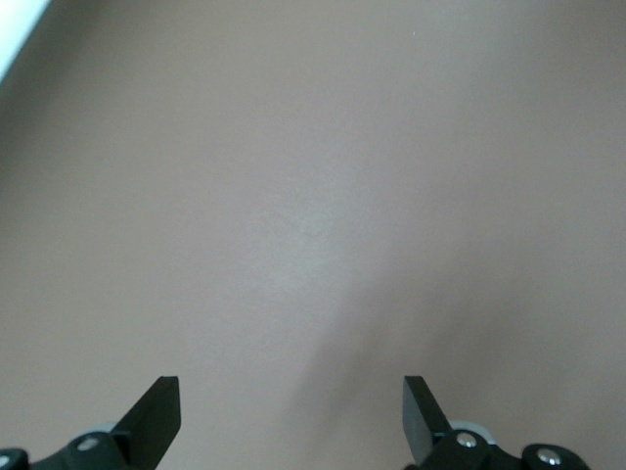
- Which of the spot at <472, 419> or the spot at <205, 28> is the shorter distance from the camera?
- It looks like the spot at <472, 419> is nearer.
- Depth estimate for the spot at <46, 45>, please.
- It's about 0.398 m away.
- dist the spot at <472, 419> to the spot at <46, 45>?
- Estimated: 0.560 m.
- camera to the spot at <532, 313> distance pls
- Its depth is about 0.328 m.
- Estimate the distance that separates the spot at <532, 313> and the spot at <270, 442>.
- Estimated: 0.260 m.
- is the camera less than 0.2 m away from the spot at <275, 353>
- no
